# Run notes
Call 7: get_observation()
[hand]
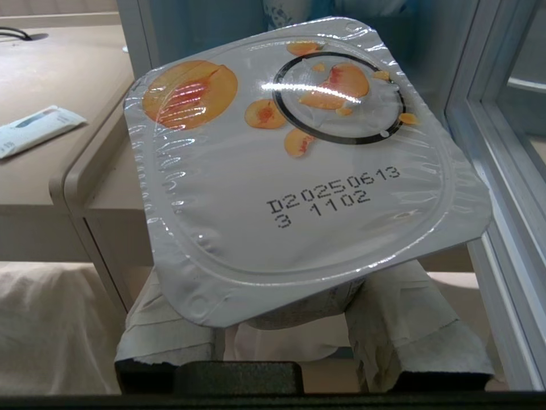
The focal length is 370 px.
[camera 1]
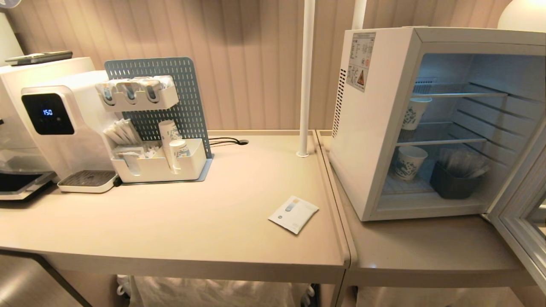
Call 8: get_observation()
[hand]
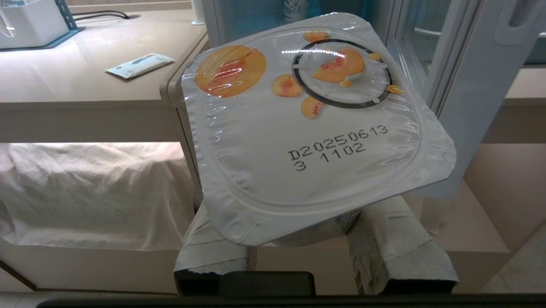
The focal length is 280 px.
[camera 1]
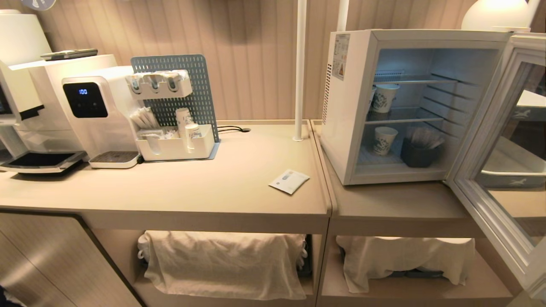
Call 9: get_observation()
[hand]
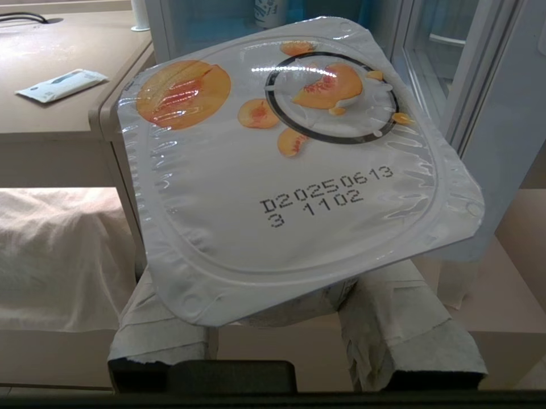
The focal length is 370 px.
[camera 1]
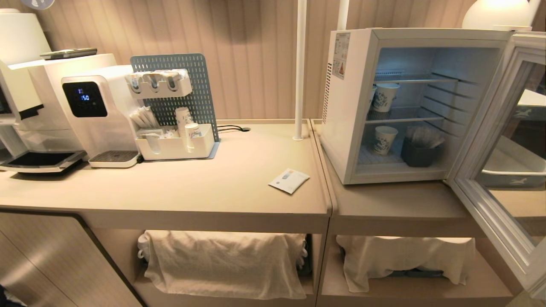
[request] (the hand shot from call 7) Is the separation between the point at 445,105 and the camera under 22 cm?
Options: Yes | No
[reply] No
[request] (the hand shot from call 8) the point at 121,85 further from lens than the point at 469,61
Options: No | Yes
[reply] Yes
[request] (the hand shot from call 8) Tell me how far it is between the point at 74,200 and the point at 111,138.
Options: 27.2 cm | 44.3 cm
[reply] 44.3 cm
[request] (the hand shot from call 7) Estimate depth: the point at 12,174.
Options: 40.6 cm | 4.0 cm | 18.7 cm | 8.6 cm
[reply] 40.6 cm
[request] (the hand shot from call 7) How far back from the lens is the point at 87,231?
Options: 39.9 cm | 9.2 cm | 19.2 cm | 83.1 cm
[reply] 39.9 cm
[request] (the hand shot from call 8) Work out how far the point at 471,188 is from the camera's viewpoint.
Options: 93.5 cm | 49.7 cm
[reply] 93.5 cm
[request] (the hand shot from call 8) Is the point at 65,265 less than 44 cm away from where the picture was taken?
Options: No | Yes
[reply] No
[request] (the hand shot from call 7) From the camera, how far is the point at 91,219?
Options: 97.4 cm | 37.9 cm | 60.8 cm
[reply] 37.9 cm
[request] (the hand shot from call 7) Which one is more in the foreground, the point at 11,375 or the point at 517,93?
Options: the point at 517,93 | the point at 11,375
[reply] the point at 517,93
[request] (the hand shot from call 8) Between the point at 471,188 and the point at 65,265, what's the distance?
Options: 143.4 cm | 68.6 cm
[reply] 143.4 cm
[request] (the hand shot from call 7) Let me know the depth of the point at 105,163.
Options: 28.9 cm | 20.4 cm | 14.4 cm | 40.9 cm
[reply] 40.9 cm
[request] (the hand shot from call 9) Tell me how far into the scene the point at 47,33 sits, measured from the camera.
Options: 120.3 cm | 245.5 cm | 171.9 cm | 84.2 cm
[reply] 84.2 cm
